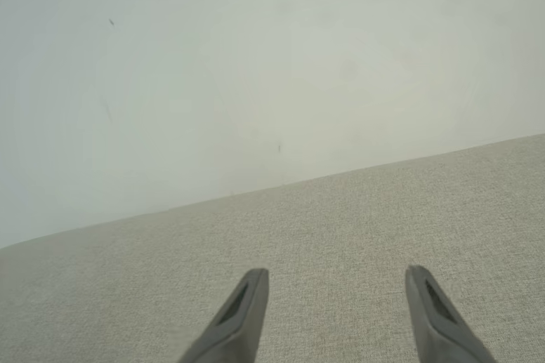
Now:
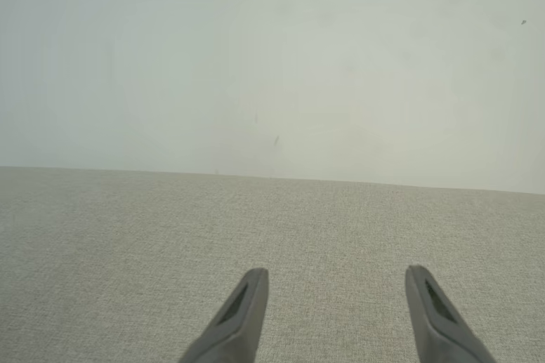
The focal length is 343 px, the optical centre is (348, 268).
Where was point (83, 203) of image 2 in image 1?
[110, 256]
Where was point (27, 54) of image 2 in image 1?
[33, 129]
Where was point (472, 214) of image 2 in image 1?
[489, 172]
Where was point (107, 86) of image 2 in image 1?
[111, 138]
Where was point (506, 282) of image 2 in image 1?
[539, 237]
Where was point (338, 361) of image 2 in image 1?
[373, 361]
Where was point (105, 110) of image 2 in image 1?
[115, 162]
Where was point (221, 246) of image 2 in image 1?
[240, 267]
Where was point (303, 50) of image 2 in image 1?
[280, 51]
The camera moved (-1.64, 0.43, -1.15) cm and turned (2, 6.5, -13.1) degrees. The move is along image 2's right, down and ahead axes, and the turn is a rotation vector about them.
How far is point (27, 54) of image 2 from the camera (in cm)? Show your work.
In image 1: (33, 129)
Lens distortion: too large to triangulate
Estimated depth ≈ 56.7 cm
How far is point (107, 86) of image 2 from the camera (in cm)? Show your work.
In image 1: (111, 138)
Lens distortion: too large to triangulate
Estimated depth ≈ 59.3 cm
